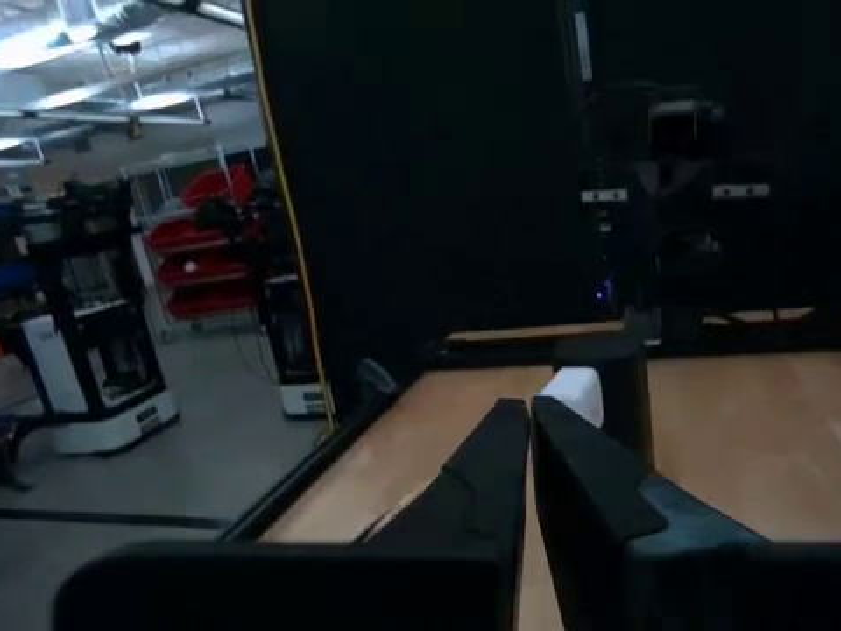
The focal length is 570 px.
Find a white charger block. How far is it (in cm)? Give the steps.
Pixel: (573, 388)
Edges: (555, 374), (602, 402)
Size in pixels = √((602 − 555)² + (402 − 374)²) = 55 px
Physical size ≈ 3.3 cm
Distance = focal length × physical size / size in pixels = 570 × 3.3 / 55 = 34.2 cm
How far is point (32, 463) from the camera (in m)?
3.071
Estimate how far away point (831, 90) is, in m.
0.992
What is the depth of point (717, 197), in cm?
53.1
